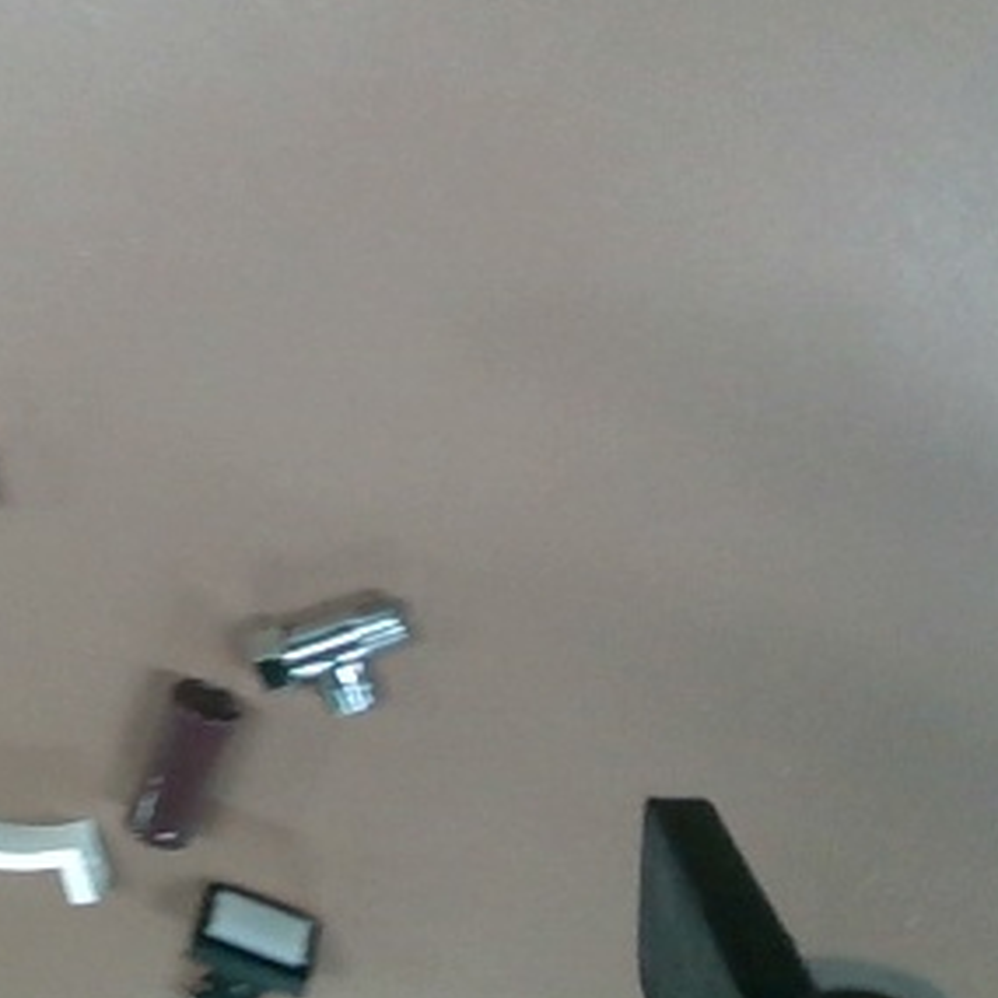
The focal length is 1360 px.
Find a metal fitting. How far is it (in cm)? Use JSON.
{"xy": [320, 646], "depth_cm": 52.1}
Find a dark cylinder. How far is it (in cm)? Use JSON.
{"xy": [201, 712], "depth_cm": 52.6}
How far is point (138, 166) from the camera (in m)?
0.509
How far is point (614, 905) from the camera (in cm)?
55.4
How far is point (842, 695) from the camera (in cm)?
53.1
